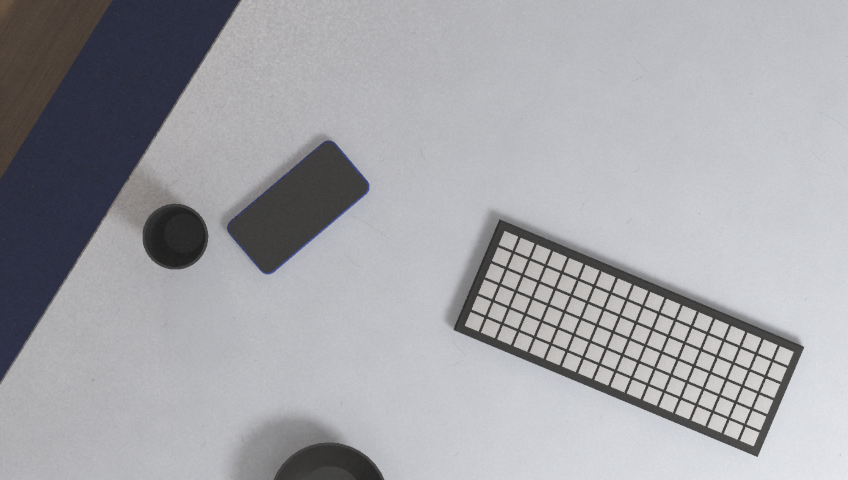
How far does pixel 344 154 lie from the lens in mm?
2790

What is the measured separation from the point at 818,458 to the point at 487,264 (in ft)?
1.375

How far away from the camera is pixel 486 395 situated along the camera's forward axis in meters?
2.807

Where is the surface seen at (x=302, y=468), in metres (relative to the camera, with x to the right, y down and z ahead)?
(-0.132, 0.248, 2.798)

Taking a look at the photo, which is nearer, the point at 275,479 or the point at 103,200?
the point at 275,479

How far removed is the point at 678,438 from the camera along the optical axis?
280.9 centimetres

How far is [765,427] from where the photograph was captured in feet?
9.167

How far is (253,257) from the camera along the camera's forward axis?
9.164ft

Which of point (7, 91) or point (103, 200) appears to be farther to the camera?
point (103, 200)

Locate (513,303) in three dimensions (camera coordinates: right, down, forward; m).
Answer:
(0.097, 0.069, 2.786)

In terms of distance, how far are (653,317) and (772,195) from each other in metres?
0.186

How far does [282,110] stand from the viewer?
279.5 cm

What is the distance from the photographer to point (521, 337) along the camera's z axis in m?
2.788

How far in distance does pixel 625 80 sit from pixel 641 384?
0.330 metres

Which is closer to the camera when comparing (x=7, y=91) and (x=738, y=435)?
(x=738, y=435)

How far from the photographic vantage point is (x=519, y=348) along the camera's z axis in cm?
278.8

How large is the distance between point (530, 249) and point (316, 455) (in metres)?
0.321
